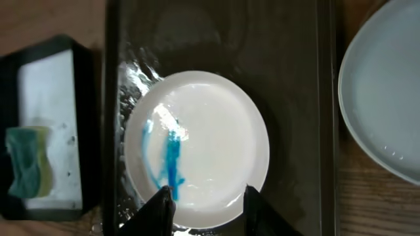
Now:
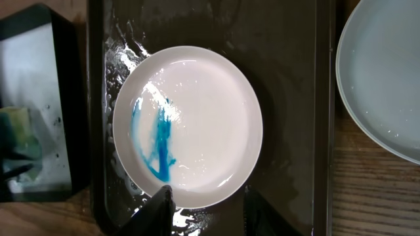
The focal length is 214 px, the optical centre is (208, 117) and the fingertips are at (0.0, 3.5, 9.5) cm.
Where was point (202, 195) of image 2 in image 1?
[210, 214]
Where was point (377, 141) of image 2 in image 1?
[381, 163]
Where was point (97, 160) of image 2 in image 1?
[108, 179]
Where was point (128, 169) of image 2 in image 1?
[137, 187]
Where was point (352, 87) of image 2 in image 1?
[355, 110]
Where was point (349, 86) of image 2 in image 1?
[351, 109]
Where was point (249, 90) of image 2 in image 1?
[255, 112]
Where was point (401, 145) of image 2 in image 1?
[406, 168]
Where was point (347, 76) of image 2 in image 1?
[349, 100]
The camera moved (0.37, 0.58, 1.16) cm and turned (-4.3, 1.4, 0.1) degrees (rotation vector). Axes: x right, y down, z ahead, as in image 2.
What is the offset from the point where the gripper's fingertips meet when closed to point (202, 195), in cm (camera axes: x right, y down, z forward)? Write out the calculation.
In image 1: (210, 214)
Lens distortion: small
Corrected for the turn = (210, 214) rotated by (4.3, -1.4, -0.1) degrees = (205, 195)
Shift in x = 205 - 202 = 3 px, too small to triangulate
Depth by eye ~ 25.6 cm
Right of the camera = (x - centre x) * depth / focal length = (202 - 208) * 25.6 / 214 = -0.7 cm
Down from the camera = (y - centre y) * depth / focal length = (195 - 117) * 25.6 / 214 = 9.3 cm
Offset = (right, down, depth) - fingertips = (-0.7, 9.3, 25.6) - (0.0, 3.5, 9.5) = (-0.7, 5.8, 16.1) cm
Between the fingers? no
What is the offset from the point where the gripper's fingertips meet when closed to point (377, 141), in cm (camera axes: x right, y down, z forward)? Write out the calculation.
In image 1: (381, 163)
Lens distortion: small
Corrected for the turn = (381, 163) rotated by (4.3, -1.4, -0.1) degrees = (370, 145)
Shift in x = 370 - 377 = -7 px, too small to triangulate
Depth by eye ~ 18.9 cm
Right of the camera ~ 15.2 cm
Down from the camera ~ 2.2 cm
Offset = (right, down, depth) - fingertips = (15.2, 2.2, 18.9) - (0.0, 3.5, 9.5) = (15.2, -1.3, 9.4) cm
Between the fingers? no
